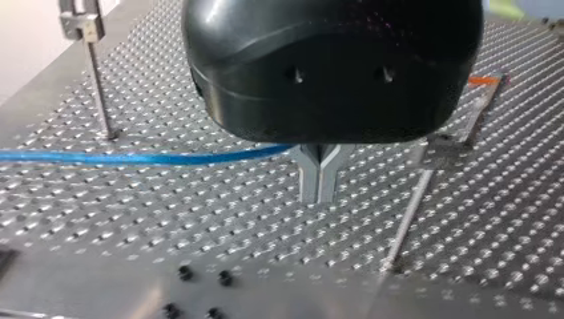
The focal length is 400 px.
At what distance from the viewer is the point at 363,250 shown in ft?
1.089

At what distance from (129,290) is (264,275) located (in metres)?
0.096

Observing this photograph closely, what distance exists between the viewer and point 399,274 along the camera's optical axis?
0.317 metres

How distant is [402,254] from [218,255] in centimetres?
15.0

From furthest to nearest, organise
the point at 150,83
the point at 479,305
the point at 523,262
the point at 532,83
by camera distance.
1. the point at 532,83
2. the point at 150,83
3. the point at 523,262
4. the point at 479,305

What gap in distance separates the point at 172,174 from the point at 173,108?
0.116 m

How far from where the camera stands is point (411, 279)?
12.35 inches

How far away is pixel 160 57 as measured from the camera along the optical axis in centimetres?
55.7

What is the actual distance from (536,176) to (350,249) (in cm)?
23.6

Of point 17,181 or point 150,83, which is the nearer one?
point 17,181

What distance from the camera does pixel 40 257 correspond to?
0.989 ft

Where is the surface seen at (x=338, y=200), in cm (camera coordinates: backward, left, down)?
(-37.4, -4.9, 2.9)

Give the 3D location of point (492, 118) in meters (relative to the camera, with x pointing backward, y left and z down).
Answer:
(-0.506, -0.258, -0.062)

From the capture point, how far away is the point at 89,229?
0.325 metres

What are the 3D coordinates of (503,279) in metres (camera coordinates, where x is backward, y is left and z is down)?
(-0.321, -0.172, 0.088)

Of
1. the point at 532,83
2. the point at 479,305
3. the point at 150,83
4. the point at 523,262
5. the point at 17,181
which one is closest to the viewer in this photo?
the point at 479,305

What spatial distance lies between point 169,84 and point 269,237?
270mm

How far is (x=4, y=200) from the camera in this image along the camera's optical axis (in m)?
0.340

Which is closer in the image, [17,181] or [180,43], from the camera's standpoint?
[17,181]

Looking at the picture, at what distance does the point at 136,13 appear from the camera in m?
0.664

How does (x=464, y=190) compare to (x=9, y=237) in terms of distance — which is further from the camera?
(x=464, y=190)

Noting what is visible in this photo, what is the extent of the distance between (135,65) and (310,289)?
39.1 cm

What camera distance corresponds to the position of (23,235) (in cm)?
31.5
